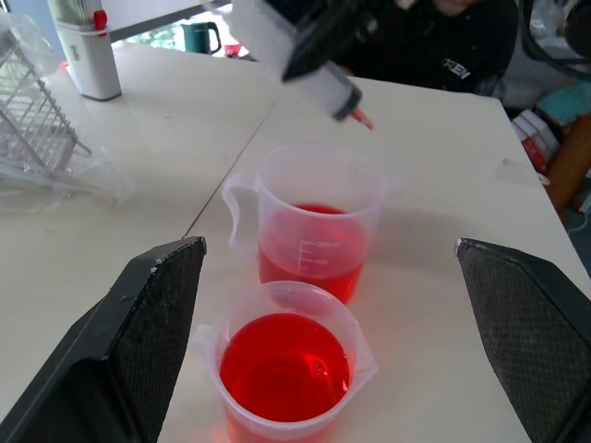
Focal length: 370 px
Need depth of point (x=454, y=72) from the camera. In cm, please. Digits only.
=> 93.8
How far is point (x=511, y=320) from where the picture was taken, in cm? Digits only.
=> 7.4
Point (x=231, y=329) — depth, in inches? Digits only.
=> 8.0
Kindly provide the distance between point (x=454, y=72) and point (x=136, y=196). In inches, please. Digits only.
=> 34.8
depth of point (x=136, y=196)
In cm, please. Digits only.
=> 37.7
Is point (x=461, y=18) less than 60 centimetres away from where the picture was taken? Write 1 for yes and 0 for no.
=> 0
